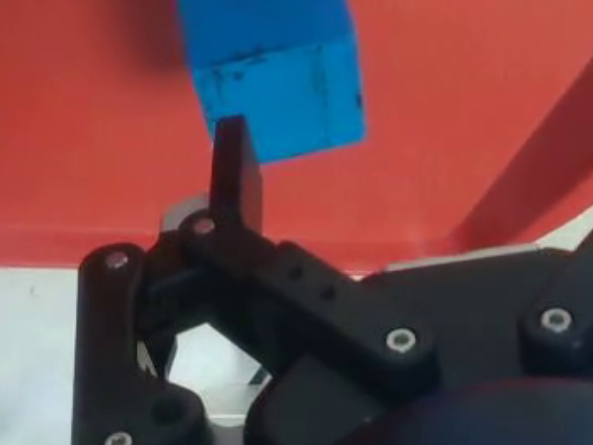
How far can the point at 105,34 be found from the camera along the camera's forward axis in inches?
13.47

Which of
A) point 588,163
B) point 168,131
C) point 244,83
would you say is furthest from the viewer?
point 588,163

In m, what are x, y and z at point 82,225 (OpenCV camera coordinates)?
(-0.089, 0.001, 0.425)

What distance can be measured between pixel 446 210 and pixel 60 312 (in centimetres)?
18.5

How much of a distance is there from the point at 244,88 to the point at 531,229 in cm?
20.1

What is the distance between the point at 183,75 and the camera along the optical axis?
36.5cm

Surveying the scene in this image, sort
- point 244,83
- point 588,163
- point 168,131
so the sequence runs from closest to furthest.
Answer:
1. point 244,83
2. point 168,131
3. point 588,163

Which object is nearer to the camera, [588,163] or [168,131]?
[168,131]

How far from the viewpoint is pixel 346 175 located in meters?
0.430

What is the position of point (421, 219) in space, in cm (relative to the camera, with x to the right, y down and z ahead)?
(5.6, -0.2, 46.8)

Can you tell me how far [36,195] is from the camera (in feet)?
1.324

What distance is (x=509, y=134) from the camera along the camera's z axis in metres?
0.429

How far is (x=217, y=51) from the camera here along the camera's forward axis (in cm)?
29.0

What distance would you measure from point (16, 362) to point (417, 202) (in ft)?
0.700

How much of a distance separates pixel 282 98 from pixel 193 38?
3.1cm

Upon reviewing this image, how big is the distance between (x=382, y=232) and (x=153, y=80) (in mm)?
149

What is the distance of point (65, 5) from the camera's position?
12.95 inches

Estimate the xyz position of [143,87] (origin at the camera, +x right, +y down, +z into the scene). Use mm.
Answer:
(-54, -48, 366)

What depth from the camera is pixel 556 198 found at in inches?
17.13

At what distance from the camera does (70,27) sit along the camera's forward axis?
13.25 inches

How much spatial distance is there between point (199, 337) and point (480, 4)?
22.9cm

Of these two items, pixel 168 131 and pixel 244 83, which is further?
pixel 168 131
